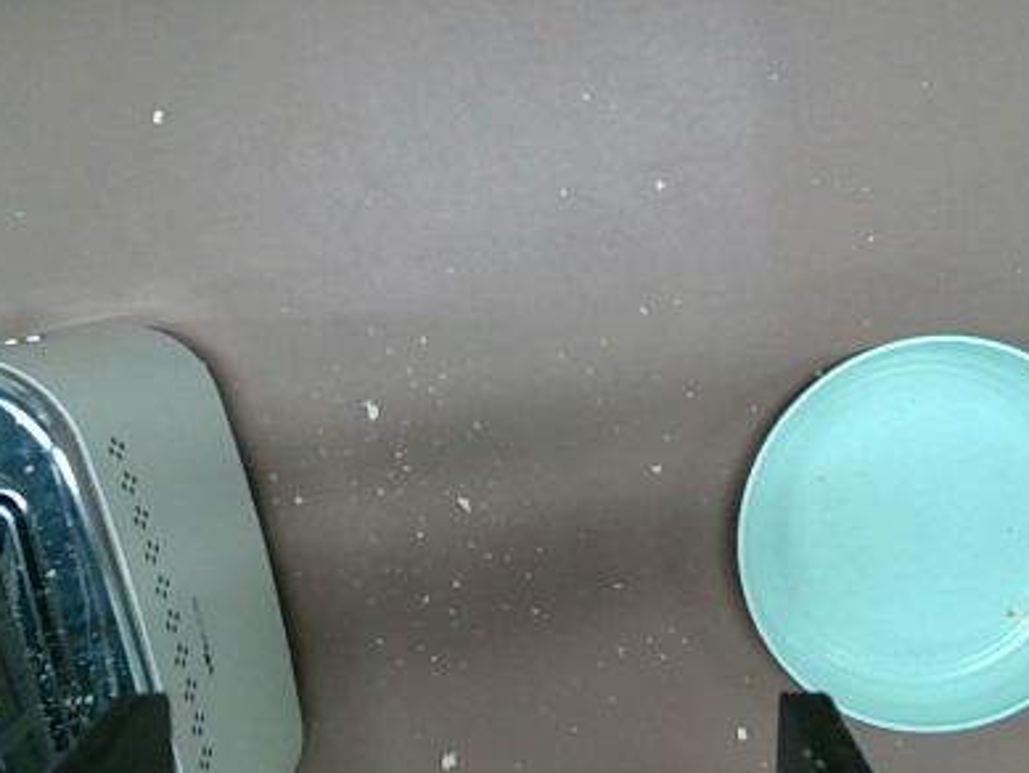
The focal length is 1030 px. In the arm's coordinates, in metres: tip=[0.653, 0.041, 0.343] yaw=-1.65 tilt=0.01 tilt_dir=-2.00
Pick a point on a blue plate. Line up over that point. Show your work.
Blue plate: at (937, 512)
Spot straight below the gripper: (516, 387)
Error right in the picture ≈ 0.213 m
Error up in the picture ≈ -0.067 m
Picture right, in the arm's axes = (cos(yaw), sin(yaw)) = (cos(-1.65), sin(-1.65)) = (-0.079, -0.997)
Picture up, in the arm's axes = (-sin(yaw), cos(yaw)) = (0.997, -0.079)
Move = error right · picture right + error up · picture up = 0.213 · (-0.079, -0.997) + (-0.067) · (0.997, -0.079) = (-0.084, -0.207) m
Target = tip + move = (0.653, 0.041) + (-0.084, -0.207) = (0.569, -0.166) m
Length of the move = √((-0.084)² + (-0.207)²) = 0.223 m
Already lined up (within 0.02 m)? 0.223 ≥ 0.02, so no
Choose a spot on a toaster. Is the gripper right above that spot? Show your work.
Toaster: at (33, 512)
Spot straight below the gripper: (516, 387)
Error right in the picture ≈ -0.154 m
Error up in the picture ≈ -0.010 m
Picture right, in the arm's axes = (cos(yaw), sin(yaw)) = (cos(-1.65), sin(-1.65)) = (-0.079, -0.997)
Picture up, in the arm's axes = (-sin(yaw), cos(yaw)) = (0.997, -0.079)
Move = error right · picture right + error up · picture up = -0.154 · (-0.079, -0.997) + (-0.010) · (0.997, -0.079) = (0.002, 0.154) m
Target = tip + move = (0.653, 0.041) + (0.002, 0.154) = (0.655, 0.195) m
Length of the move = √(0.002² + 0.154²) = 0.154 m
Lined up (within 0.02 m)? 0.154 ≥ 0.02, so no
